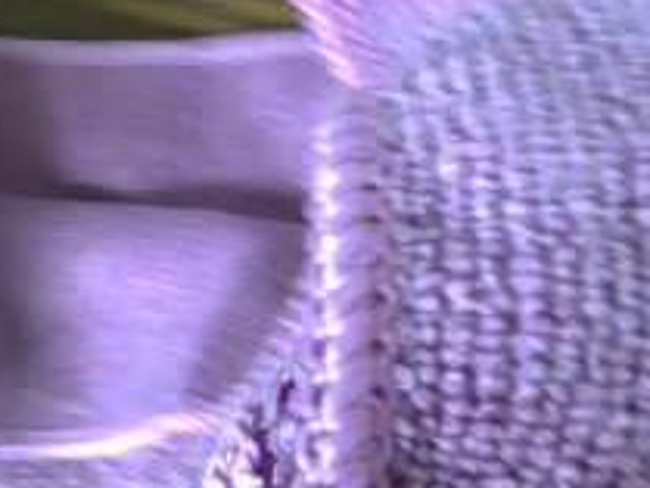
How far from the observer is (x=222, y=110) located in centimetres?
18.9

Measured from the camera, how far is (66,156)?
0.199m

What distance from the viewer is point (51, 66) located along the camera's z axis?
19.9cm

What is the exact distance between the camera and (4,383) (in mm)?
194

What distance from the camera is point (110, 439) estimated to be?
0.185 metres

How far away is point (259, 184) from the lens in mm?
185

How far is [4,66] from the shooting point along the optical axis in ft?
0.662

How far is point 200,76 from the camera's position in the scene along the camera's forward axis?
190 millimetres

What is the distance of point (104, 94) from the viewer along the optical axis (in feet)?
0.644
